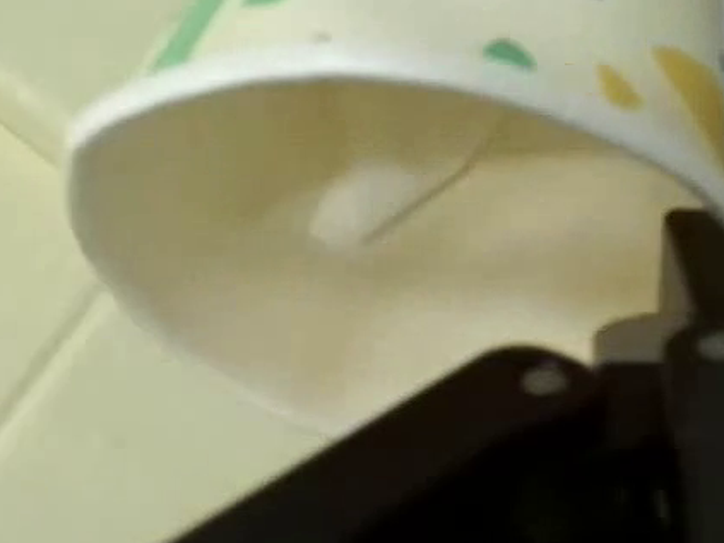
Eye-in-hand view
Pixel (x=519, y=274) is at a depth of 8.3 in.
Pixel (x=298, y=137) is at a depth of 8.2 in.
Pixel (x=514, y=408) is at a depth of 4.5 in.
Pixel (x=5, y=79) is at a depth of 14.1 in.
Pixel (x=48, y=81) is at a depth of 14.3 in.
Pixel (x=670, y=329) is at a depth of 5.4 in.
